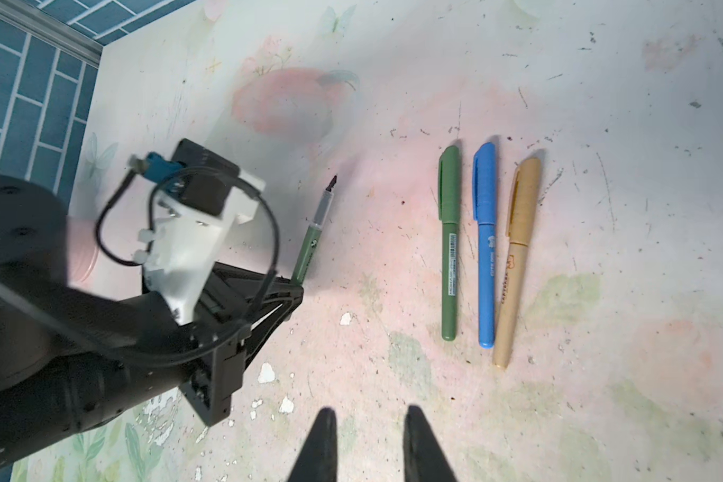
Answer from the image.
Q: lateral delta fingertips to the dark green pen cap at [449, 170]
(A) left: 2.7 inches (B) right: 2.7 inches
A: B
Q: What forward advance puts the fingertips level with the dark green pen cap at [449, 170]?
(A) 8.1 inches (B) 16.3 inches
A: A
